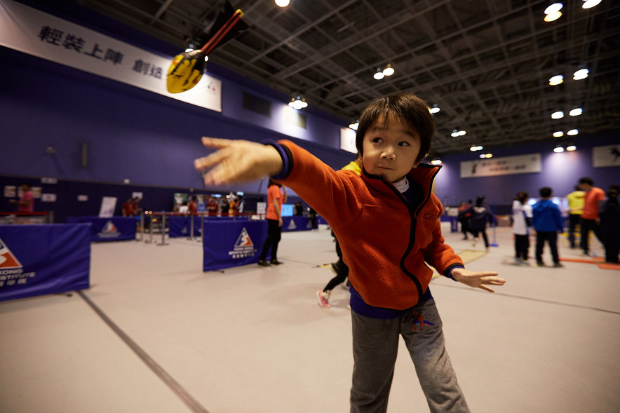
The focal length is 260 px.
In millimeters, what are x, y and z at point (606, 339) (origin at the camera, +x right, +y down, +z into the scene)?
(2424, 1090, 2115)

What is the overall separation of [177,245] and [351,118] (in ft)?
43.0

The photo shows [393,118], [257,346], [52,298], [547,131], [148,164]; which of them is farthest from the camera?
[547,131]

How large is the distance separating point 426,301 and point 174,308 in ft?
8.78

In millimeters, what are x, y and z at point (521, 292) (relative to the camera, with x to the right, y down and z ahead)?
(2801, 1133, 3426)

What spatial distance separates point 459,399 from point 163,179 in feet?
39.0

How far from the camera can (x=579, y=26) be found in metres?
8.02

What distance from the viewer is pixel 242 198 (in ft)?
33.6

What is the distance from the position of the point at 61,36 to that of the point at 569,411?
11496 mm

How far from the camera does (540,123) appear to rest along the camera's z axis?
15.9 metres

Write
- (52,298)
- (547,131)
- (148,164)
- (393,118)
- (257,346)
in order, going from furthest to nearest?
1. (547,131)
2. (148,164)
3. (52,298)
4. (257,346)
5. (393,118)

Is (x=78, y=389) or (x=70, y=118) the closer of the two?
(x=78, y=389)

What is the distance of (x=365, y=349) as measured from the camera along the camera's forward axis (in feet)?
3.19

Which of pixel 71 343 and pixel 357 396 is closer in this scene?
pixel 357 396

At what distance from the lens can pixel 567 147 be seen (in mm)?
17500

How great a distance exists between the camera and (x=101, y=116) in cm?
912

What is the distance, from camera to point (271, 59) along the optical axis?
10422 mm

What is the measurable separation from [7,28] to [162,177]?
548 cm

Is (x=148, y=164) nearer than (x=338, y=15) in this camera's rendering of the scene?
No

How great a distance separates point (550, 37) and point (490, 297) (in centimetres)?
1061

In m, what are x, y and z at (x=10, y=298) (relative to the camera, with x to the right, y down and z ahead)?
(-3.26, 1.00, 2.81)

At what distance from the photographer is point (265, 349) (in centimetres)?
197

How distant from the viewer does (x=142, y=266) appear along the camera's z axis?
184 inches
